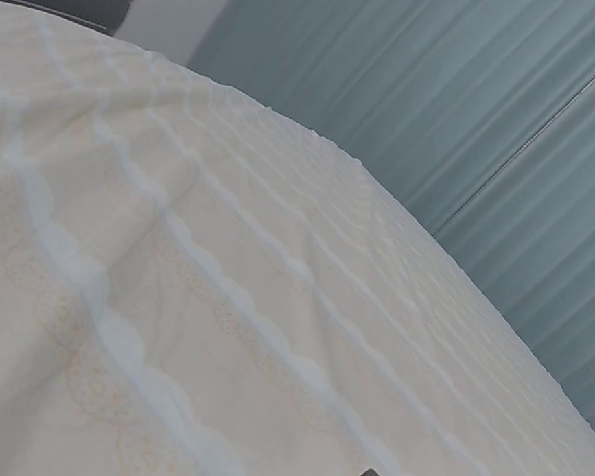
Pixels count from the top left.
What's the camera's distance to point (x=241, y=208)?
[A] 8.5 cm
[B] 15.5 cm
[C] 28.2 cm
C
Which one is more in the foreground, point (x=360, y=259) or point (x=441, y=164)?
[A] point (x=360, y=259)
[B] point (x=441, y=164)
A
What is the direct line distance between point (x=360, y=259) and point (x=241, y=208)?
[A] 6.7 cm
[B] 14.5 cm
B
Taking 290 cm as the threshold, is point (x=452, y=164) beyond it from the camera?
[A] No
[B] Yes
A
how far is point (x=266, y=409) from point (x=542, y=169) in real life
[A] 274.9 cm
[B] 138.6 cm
B
